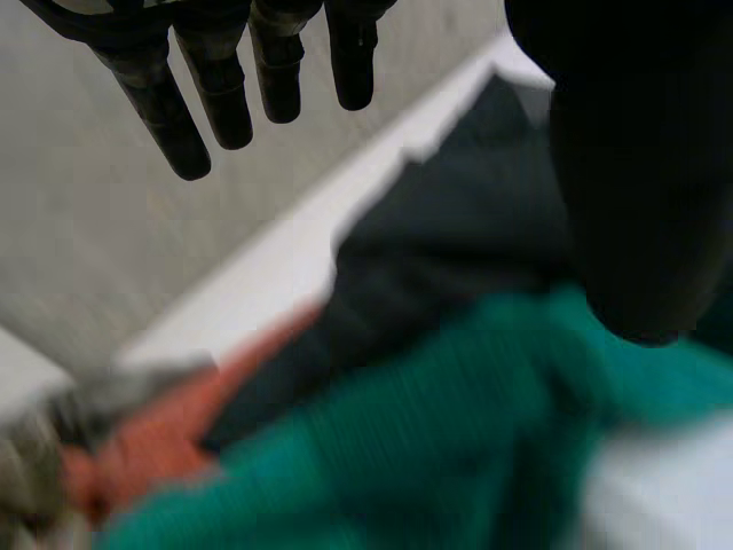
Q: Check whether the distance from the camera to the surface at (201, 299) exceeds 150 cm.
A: No
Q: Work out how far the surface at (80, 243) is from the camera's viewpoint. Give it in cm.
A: 60.7
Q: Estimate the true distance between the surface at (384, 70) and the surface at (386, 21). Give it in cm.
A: 6.8
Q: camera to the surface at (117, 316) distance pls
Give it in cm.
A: 65.4
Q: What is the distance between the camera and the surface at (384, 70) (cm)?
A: 68.9
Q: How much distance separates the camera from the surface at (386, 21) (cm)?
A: 66.6
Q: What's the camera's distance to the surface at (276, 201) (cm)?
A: 69.2
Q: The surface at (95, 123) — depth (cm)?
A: 56.6
